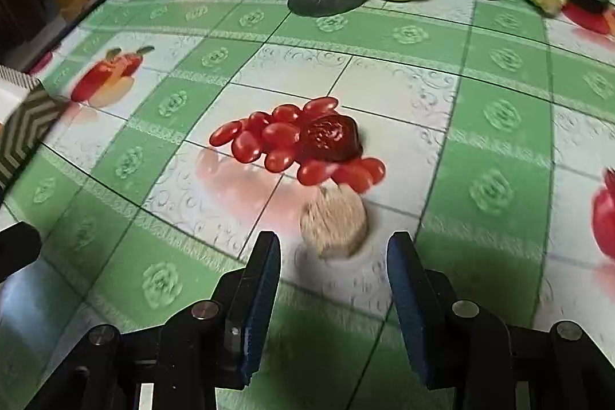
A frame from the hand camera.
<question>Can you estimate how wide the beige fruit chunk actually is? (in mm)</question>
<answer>To grasp the beige fruit chunk, the gripper must open about 27 mm.</answer>
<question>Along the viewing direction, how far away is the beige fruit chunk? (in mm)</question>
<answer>The camera is separated from the beige fruit chunk by 133 mm.</answer>
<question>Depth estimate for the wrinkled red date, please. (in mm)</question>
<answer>From the viewpoint of this photo, the wrinkled red date is 161 mm away.</answer>
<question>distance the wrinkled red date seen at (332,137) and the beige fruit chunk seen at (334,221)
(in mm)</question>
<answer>The distance of the wrinkled red date from the beige fruit chunk is about 43 mm.</answer>
